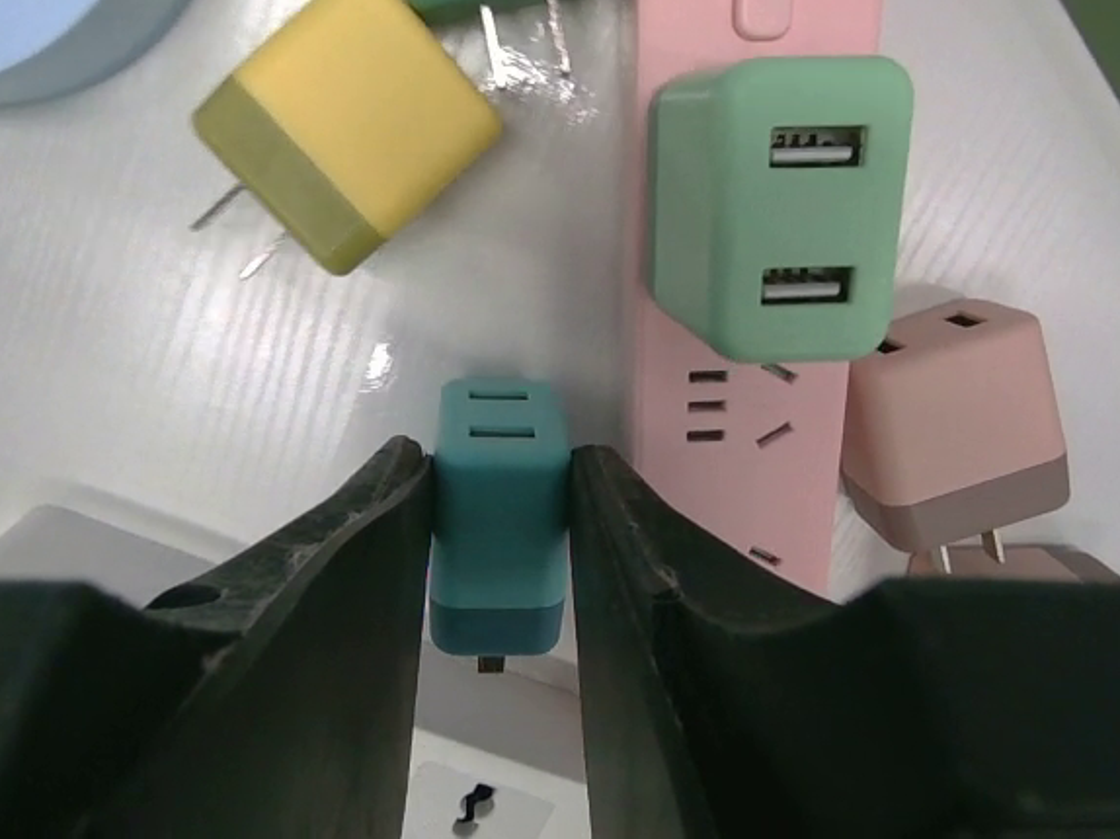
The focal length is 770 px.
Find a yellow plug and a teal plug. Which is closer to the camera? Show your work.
Yellow plug: at (352, 118), depth ≈ 13.8 cm
Teal plug: at (777, 155), depth ≈ 9.7 cm
Comparison: 9.7 < 13.8
Answer: teal plug
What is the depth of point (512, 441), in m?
0.144
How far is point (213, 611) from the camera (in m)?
0.067
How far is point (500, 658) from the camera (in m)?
0.158
